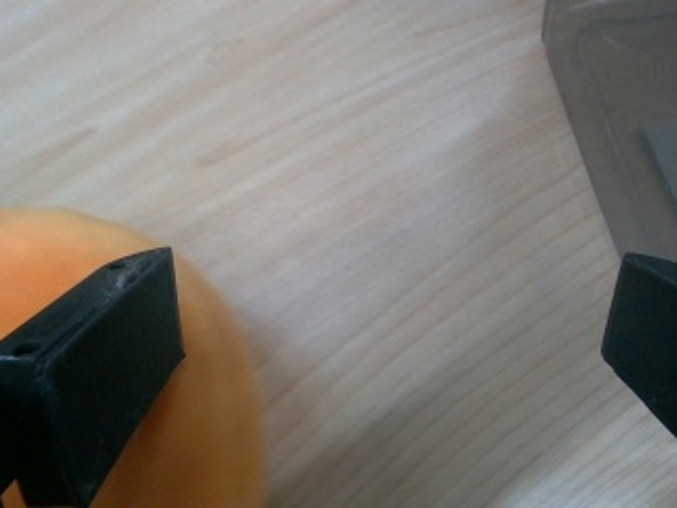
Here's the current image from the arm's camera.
1. How far is the point at <464, 466> from the point at <631, 460> in centimetres?
4.9
2. Can you tell how far the point at <464, 466> is from the camera in centimetres?
14.1
3. Would you say the point at <409, 426> or the point at <424, 128> is farther from the camera?
point at <424, 128>
4. Measure how far the point at <335, 324> and the point at <424, 128> are from each other. Report lengths in centimetres.
9.2
5. What is the direct line distance between the point at <390, 415> and the point at <409, 426> in centimetres?
0.7
6. Let me know the depth of the point at <335, 324>. Report lengths in centimetres.
16.6
7. I'd like to know which is nearer the camera: the point at <631, 460> or the point at <72, 454>.
point at <72, 454>
